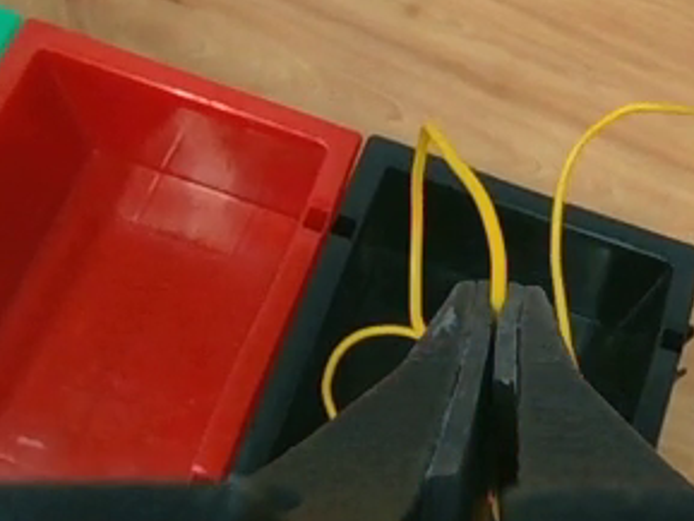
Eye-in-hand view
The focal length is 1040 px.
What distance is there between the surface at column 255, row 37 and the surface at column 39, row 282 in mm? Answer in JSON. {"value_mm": 132}
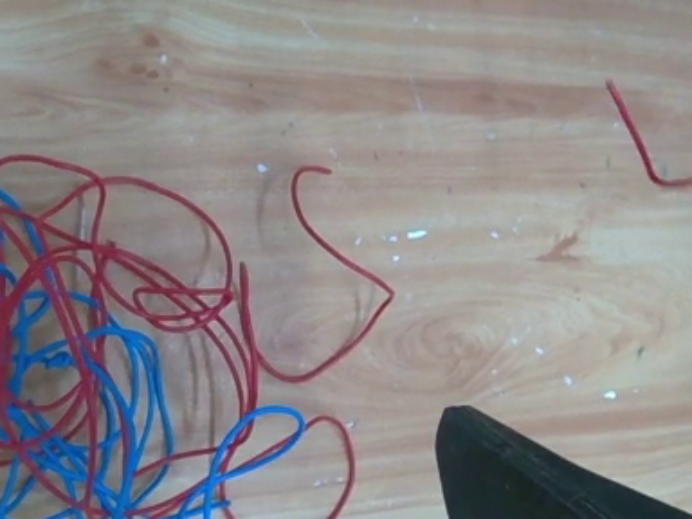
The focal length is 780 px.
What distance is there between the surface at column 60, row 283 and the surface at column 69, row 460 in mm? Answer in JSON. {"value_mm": 59}
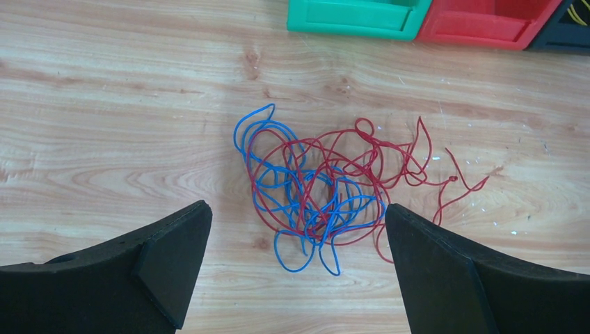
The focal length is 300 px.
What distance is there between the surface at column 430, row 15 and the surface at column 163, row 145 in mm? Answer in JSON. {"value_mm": 263}
